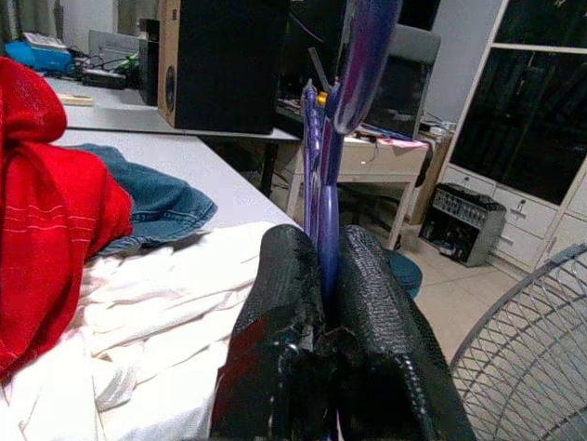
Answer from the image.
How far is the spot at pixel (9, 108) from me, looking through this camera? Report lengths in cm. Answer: 26.3 cm
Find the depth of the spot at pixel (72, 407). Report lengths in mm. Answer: 209 mm
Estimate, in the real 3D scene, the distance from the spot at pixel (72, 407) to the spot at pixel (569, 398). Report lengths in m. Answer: 0.306 m
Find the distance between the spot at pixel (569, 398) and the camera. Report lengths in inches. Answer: 9.7 in
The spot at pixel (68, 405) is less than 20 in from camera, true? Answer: Yep
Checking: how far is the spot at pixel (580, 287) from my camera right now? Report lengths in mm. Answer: 258 mm
